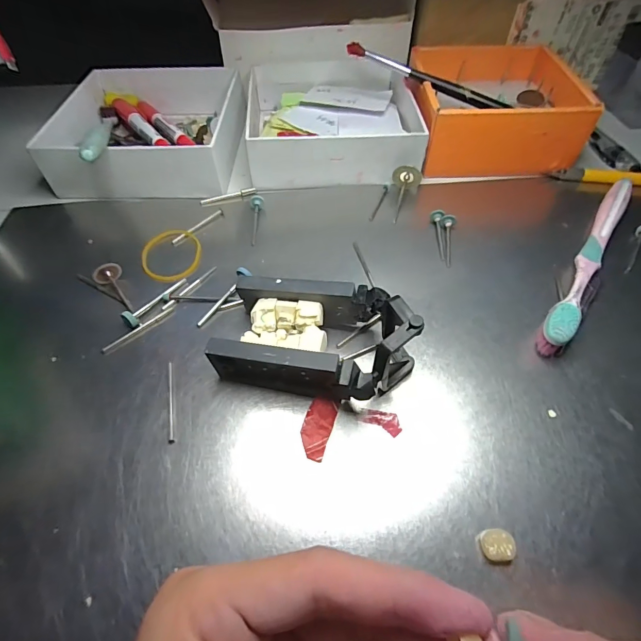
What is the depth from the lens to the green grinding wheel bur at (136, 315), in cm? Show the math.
Edge pixels: (121, 318), (187, 281)
Actual span across the line of sight ~ 4.5 cm
Span in pixels = sqrt((187 - 121)**2 + (318 - 281)**2) = 76 px
Focal length ~ 390 px
Depth = focal length * actual span / span in pixels = 390 * 4.5 / 76 = 23.1 cm
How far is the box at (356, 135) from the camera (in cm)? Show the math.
Edge pixels: (245, 128), (427, 128)
Actual span across the line of sight ~ 15.3 cm
Span in pixels = 427 - 245 = 182 px
Depth = focal length * actual span / span in pixels = 390 * 15.3 / 182 = 32.8 cm
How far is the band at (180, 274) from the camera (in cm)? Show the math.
Edge pixels: (140, 256), (201, 256)
Actual span across the line of sight ~ 4.0 cm
Span in pixels = 201 - 140 = 61 px
Depth = focal length * actual span / span in pixels = 390 * 4.0 / 61 = 25.6 cm
